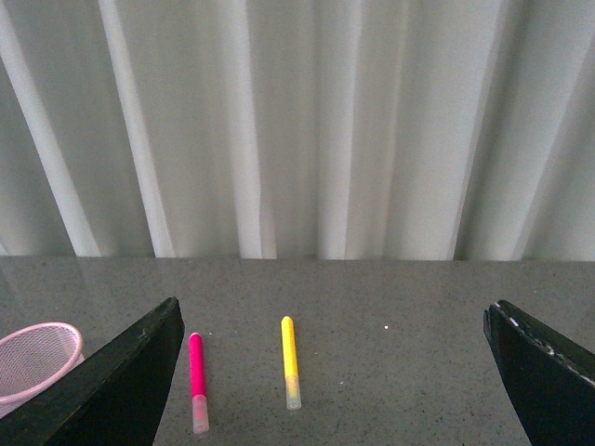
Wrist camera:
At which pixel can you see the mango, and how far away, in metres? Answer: no mango in view
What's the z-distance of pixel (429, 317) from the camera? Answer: about 0.521 m
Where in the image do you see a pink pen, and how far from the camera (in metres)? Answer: (197, 380), 0.418 m
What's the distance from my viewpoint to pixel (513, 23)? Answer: about 0.483 m
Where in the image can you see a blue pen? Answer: not in frame
